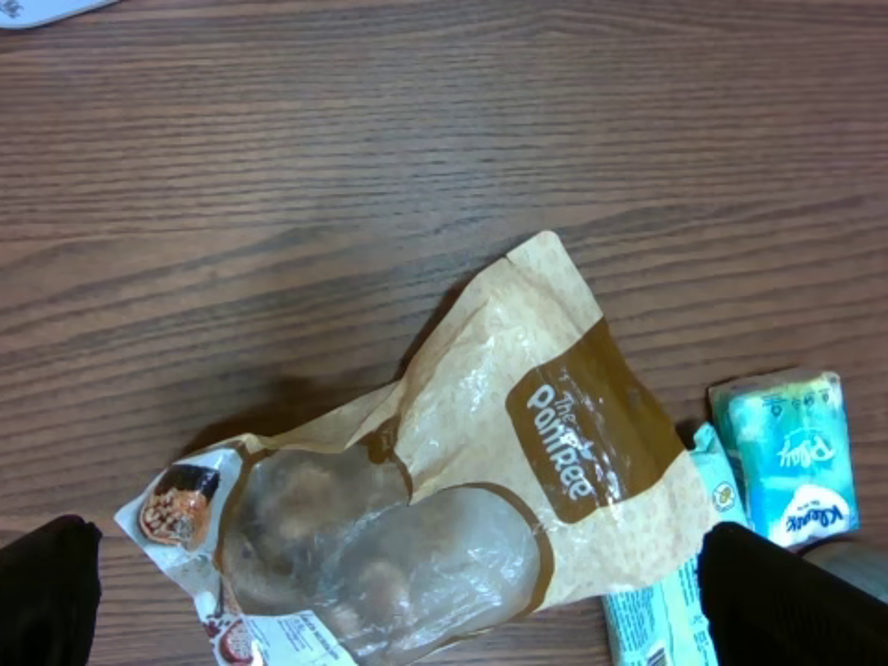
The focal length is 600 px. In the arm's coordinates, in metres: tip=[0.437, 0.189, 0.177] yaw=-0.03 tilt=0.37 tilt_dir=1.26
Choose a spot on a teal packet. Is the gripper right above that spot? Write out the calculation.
Teal packet: at (659, 628)
Spot straight below the gripper: (372, 379)
Gap right in the picture ≈ 0.128 m
Gap up in the picture ≈ -0.111 m
Picture right, in the arm's axes = (cos(yaw), sin(yaw)) = (cos(-0.03), sin(-0.03)) = (1.000, -0.030)
Picture up, in the arm's axes = (-sin(yaw), cos(yaw)) = (0.030, 1.000)
Move = gap right × picture right + gap up × picture up = 0.128 × (1.000, -0.030) + (-0.111) × (0.030, 1.000) = (0.125, -0.115) m
Goal = tip + move = (0.437, 0.189) + (0.125, -0.115) = (0.562, 0.074) m
Length of the move = √(0.125² + (-0.115)²) = 0.170 m
Lined up (within 0.02 m)? 0.170 ≥ 0.02, so no
